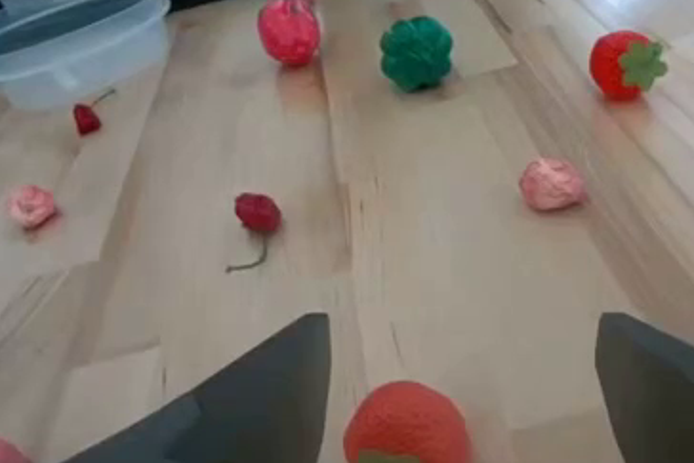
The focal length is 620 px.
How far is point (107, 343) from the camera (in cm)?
28.7
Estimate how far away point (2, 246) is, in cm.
36.8
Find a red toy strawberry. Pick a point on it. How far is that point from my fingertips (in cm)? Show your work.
Where the fingertips would meet: pixel (472, 332), depth ≈ 10.9 cm
Red toy strawberry: pixel (630, 67), depth ≈ 34.5 cm
Ahead = object depth − fingertip depth = 34.5 − 10.9 = 23.6 cm
Right of the fingertips ≈ 11.1 cm
Down from the fingertips ≈ -10.8 cm
Distance = √(ahead² + right² + down²) = √(23.6² + 11.1² + (-10.8)²) = 28.2 cm
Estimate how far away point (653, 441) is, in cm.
8.7
